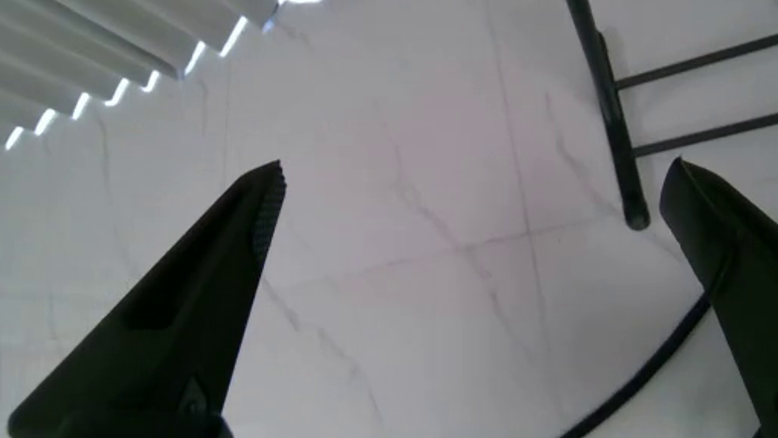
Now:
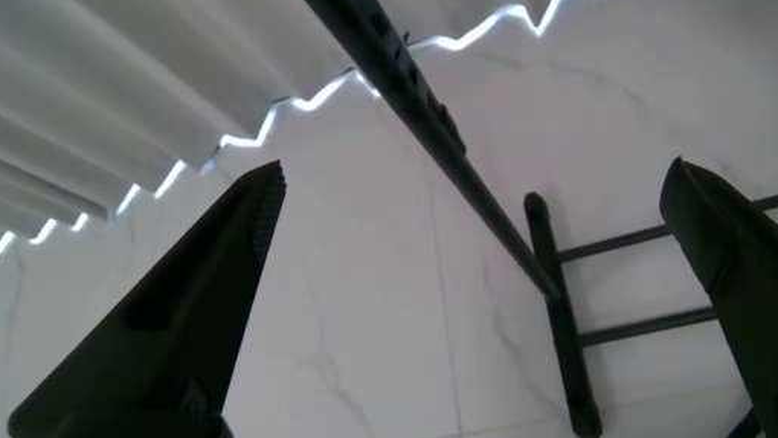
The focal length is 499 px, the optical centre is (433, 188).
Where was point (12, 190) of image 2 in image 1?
[88, 51]
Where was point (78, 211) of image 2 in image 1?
[149, 69]
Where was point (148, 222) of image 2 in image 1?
[217, 82]
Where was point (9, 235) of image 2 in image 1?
[85, 97]
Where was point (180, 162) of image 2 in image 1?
[243, 19]
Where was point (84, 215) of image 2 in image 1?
[155, 74]
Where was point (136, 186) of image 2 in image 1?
[202, 44]
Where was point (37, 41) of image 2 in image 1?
out of view
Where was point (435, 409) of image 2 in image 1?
[506, 215]
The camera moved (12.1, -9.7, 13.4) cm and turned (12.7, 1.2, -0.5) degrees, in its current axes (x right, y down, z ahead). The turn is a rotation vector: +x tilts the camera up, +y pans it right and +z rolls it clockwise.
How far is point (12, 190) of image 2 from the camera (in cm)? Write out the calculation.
Same point in image 1: (88, 51)
Lens distortion: small
Without the rotation = (88, 51) rotated by (-12.7, -1.2, 0.5) degrees = (86, 161)
Disparity in x = 86 - 12 = 74 px
Pixels from centre = 86 - 433 = -347 px
Depth = (focal length · move right - pixels from centre · move ahead) / disparity = (499 · 12.1 - (-347) · 13.4) / 74 = (6037.9 - (-4649.8)) / 74 = 10687.7 / 74 = 144.4 cm
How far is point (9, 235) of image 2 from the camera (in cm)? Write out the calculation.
Same point in image 1: (85, 97)
Lens distortion: small
Without the rotation = (85, 97) rotated by (-12.7, -1.2, 0.5) degrees = (75, 205)
Disparity in x = 75 - 9 = 66 px
Pixels from centre = 75 - 433 = -358 px
Depth = (focal length · move right - pixels from centre · move ahead) / disparity = (499 · 12.1 - (-358) · 13.4) / 66 = (6037.9 - (-4797.2)) / 66 = 10835.1 / 66 = 164.2 cm
